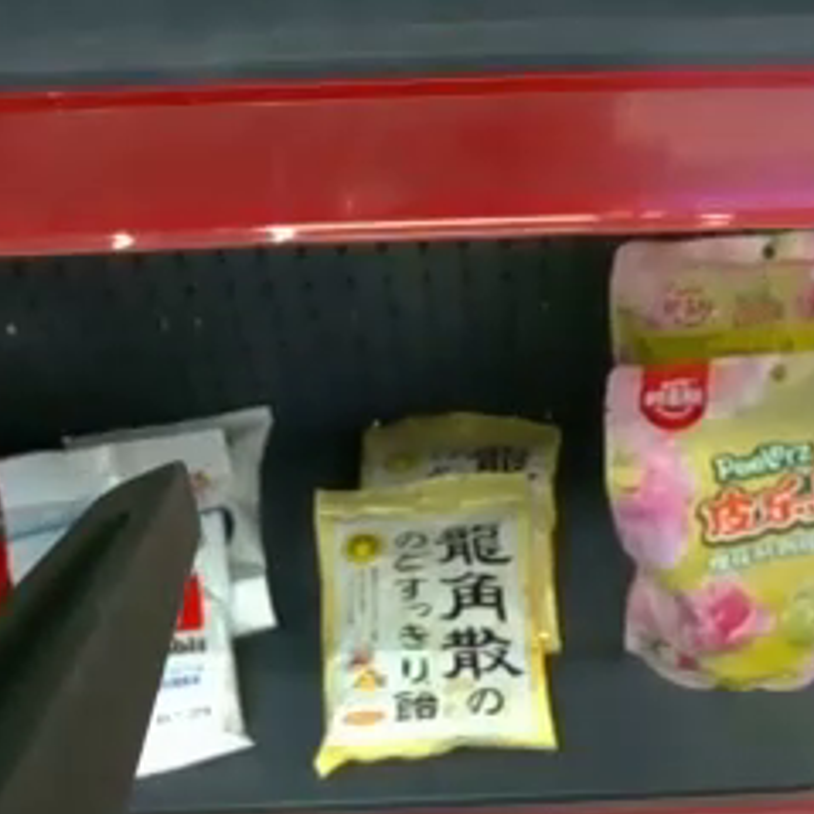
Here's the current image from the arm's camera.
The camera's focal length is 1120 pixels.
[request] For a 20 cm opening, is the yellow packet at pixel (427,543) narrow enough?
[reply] Yep.
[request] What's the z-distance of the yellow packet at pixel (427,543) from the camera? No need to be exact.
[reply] Close to 0.67 m.
